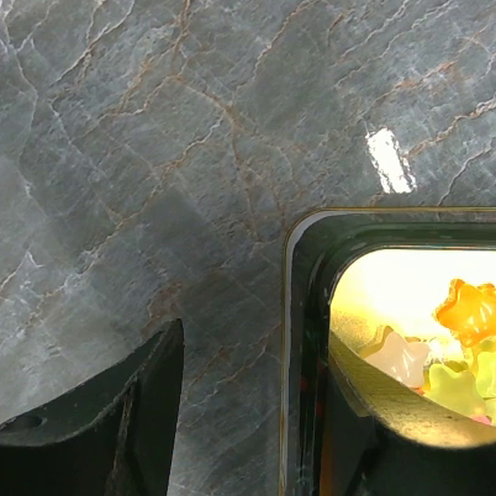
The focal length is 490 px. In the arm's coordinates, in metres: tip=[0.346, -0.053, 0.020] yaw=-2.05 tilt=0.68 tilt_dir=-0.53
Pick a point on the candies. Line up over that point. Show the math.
Candies: pixel (487, 344)
Where the gripper would land: (241, 322)
Error right in the image ≈ 0.080 m
Error up in the image ≈ -0.007 m
Image right, in the arm's axes = (cos(yaw), sin(yaw)) = (cos(-2.05), sin(-2.05)) = (-0.461, -0.887)
Image up, in the arm's axes = (-sin(yaw), cos(yaw)) = (0.887, -0.461)
Move = error right × image right + error up × image up = 0.080 × (-0.461, -0.887) + (-0.007) × (0.887, -0.461) = (-0.043, -0.068) m
New position = tip + move = (0.346, -0.053) + (-0.043, -0.068) = (0.303, -0.121) m
Length of the move = √((-0.043)² + (-0.068)²) = 0.080 m
Lined up already (within 0.02 m)? 0.080 ≥ 0.02, so no
